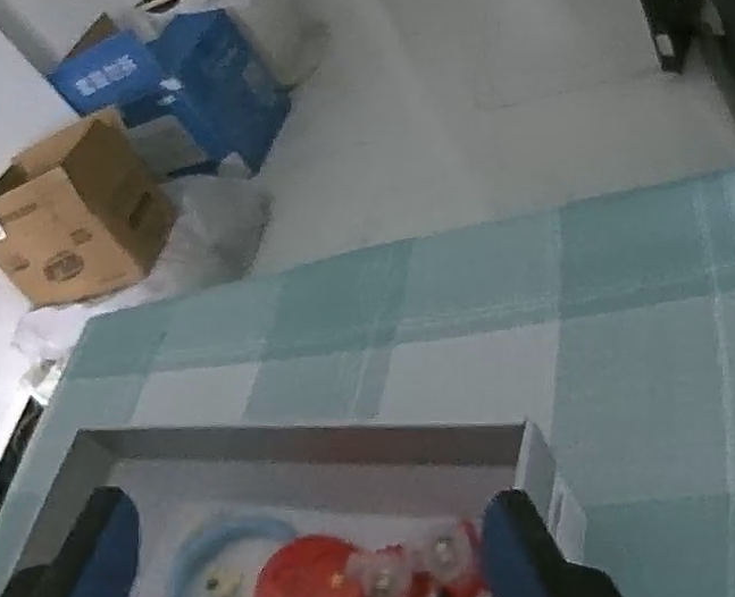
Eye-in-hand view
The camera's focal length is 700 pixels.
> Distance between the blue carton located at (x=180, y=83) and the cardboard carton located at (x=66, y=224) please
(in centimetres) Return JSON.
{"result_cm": 37.3}
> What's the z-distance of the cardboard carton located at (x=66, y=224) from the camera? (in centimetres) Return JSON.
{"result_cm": 95.5}
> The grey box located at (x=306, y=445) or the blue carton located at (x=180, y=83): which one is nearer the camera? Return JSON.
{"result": "grey box"}
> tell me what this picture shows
a gripper with open jaws is over a shallow open box with some colourful items in it, on a table with a green and white checked cover, with cardboard boxes and plastic bags on the floor behind.
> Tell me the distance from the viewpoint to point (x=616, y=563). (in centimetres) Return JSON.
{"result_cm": 18.9}
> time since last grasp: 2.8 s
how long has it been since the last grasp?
it's been 2.8 s since the last grasp.
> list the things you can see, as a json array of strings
["checked tablecloth", "open grey box", "red item", "light blue curved item", "brown cardboard box", "blue box", "plastic bags", "gripper jaws"]
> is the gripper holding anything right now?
doesn't look like it, the jaws are open
